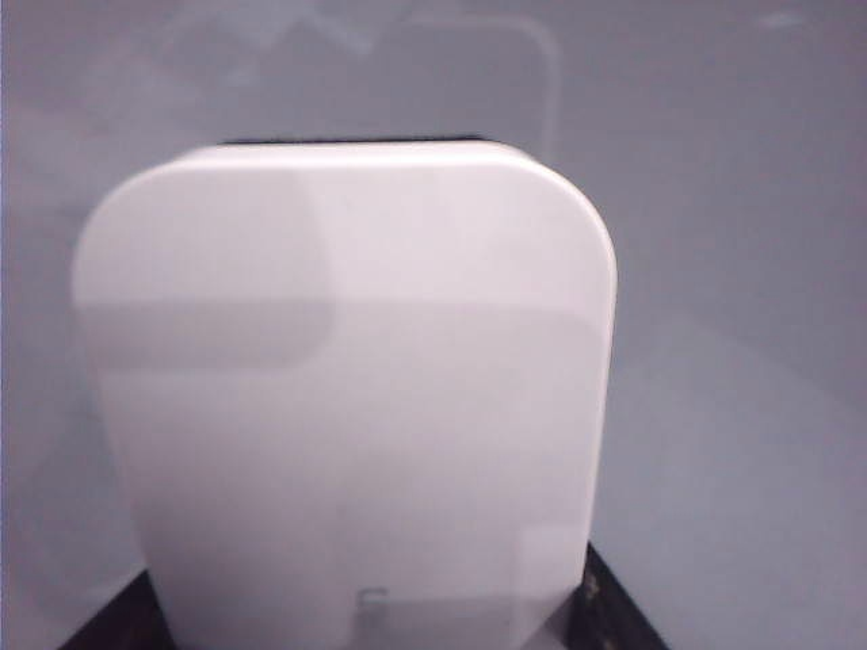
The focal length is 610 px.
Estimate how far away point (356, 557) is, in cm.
8.5
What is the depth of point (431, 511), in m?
0.08
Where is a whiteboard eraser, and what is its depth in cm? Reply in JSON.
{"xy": [346, 392], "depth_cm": 7.6}
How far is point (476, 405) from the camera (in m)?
0.08
